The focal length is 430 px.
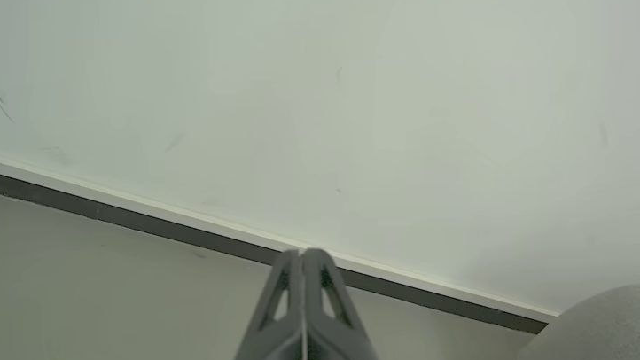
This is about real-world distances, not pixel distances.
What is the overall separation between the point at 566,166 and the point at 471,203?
163mm

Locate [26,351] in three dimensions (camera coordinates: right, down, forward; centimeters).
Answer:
(-38.4, 22.2, 51.4)

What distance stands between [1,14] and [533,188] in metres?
0.863

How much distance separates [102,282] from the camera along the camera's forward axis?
25.74 inches

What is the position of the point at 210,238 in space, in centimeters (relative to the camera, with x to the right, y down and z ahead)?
(-20.4, 10.9, 78.9)

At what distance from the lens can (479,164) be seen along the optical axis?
0.741m

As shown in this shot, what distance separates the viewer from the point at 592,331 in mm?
580

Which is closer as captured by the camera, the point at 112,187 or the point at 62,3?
the point at 62,3

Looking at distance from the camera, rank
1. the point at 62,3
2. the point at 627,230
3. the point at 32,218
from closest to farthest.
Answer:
the point at 62,3
the point at 32,218
the point at 627,230

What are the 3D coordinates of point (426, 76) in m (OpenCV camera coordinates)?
(0.155, -0.149, 0.662)

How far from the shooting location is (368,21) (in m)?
0.619

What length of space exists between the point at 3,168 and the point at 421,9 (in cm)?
69.7

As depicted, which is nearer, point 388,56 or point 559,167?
point 388,56

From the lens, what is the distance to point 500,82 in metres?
0.672

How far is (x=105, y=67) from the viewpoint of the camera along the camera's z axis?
628 mm

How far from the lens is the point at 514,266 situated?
86.5 centimetres

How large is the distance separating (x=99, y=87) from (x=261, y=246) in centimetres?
38.0

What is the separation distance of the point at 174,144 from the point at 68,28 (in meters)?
0.214

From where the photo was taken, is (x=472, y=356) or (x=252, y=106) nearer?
(x=252, y=106)

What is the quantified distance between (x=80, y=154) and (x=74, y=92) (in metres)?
0.106

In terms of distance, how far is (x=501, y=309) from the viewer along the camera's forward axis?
91.4 centimetres

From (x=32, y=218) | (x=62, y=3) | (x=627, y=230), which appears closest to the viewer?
(x=62, y=3)

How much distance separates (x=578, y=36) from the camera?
643mm
